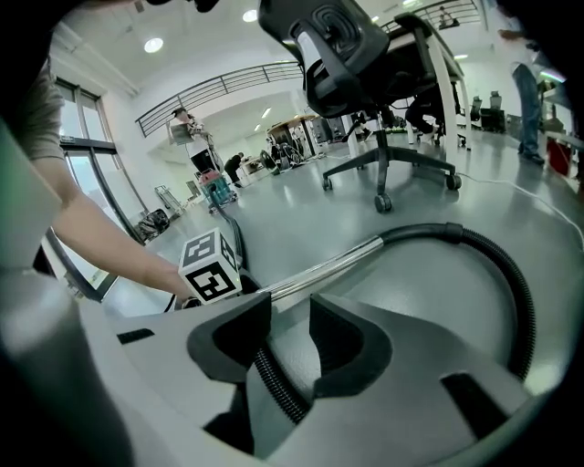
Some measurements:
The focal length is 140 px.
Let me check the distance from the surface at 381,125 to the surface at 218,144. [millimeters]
About 6116 mm.
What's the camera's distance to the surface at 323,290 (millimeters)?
About 296 mm.
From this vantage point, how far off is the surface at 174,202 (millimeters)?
About 3627 mm.
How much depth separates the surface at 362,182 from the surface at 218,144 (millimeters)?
About 4086 mm.
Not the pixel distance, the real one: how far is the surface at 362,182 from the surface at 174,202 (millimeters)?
About 4997 mm.
